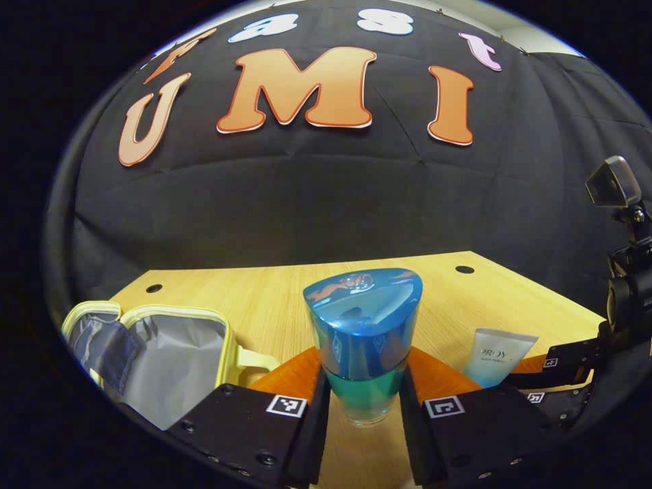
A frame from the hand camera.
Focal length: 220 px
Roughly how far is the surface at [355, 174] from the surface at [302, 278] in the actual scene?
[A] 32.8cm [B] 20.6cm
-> A
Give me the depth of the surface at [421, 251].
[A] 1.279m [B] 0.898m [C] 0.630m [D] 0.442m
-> C
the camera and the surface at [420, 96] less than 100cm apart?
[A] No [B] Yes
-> B
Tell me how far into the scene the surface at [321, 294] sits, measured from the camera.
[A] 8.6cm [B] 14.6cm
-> A
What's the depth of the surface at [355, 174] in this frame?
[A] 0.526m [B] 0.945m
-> A
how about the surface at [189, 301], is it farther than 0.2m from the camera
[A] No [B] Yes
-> B
